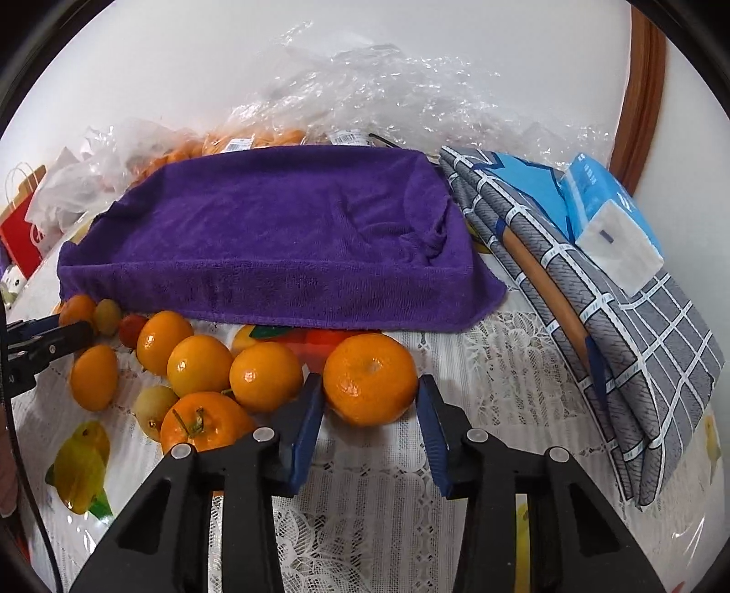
Is the point at 430,189 nearer than 38 cm to the camera or not?
Answer: yes
how far away is the tablecloth at 479,365 from the point at 430,189
Round it. Reply in plain English.
Answer: About 14 cm apart.
Range to the point at 171,432? Round it. Reply in plain English.
Answer: Its depth is about 8 cm.
Where along the depth axis is the point at 353,194, counting from the camera? Round it. Reply in plain English.
Answer: 25 cm from the camera.
